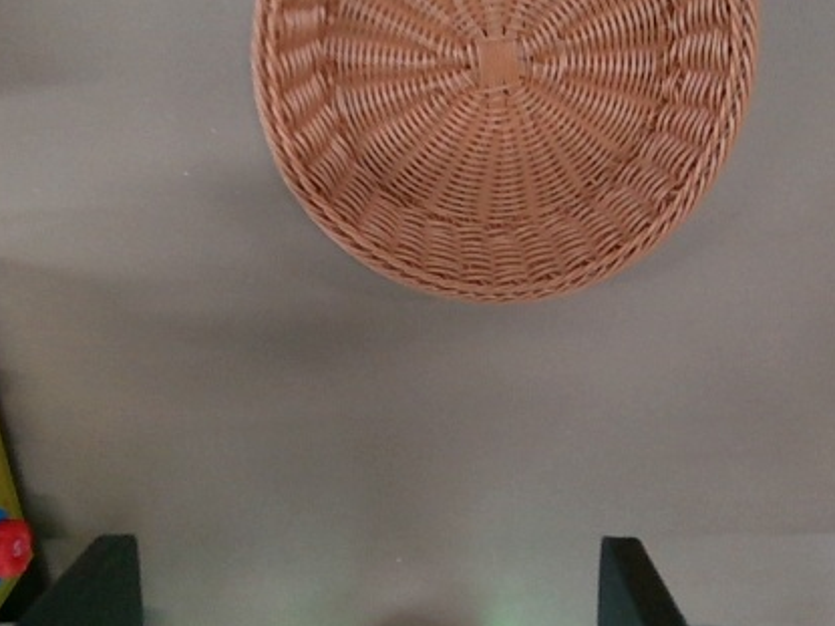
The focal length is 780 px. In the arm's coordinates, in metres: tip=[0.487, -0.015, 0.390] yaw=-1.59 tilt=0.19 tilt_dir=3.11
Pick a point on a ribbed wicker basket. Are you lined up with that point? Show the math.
Ribbed wicker basket: pixel (506, 17)
Where the gripper would land: (411, 177)
Gap right in the picture ≈ 0.060 m
Gap up in the picture ≈ 0.100 m
Picture right, in the arm's axes = (cos(yaw), sin(yaw)) = (cos(-1.59), sin(-1.59)) = (-0.019, -1.000)
Picture up, in the arm's axes = (-sin(yaw), cos(yaw)) = (1.000, -0.019)
Move = gap right × picture right + gap up × picture up = 0.060 × (-0.019, -1.000) + 0.100 × (1.000, -0.019) = (0.099, -0.062) m
Goal = tip + move = (0.487, -0.015) + (0.099, -0.062) = (0.586, -0.077) m
Distance to move = √(0.099² + (-0.062)²) = 0.117 m
Lined up (within 0.02 m)? 0.117 ≥ 0.02, so no
